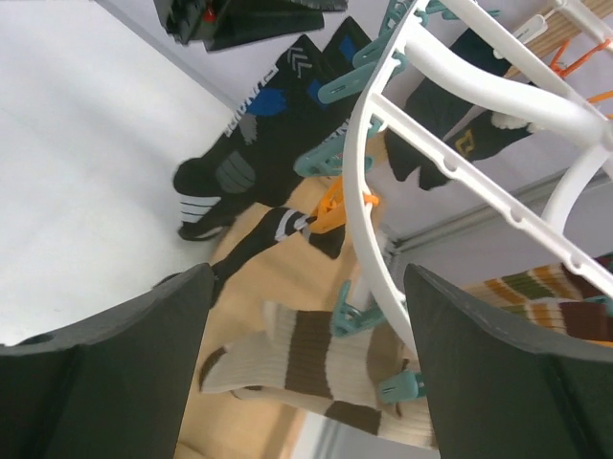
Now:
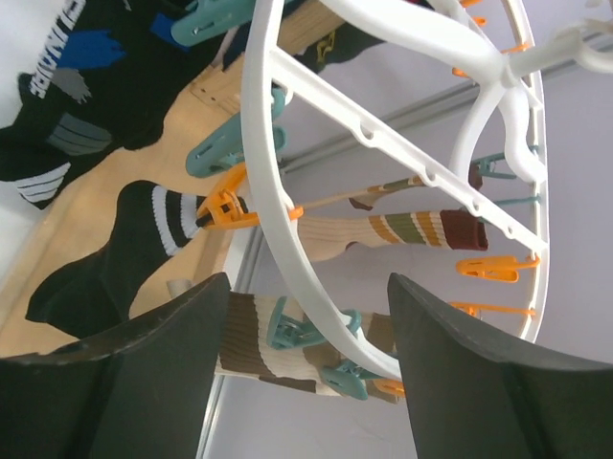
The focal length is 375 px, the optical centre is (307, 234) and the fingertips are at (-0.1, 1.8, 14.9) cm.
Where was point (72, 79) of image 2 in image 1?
[249, 123]
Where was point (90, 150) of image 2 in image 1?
[238, 188]
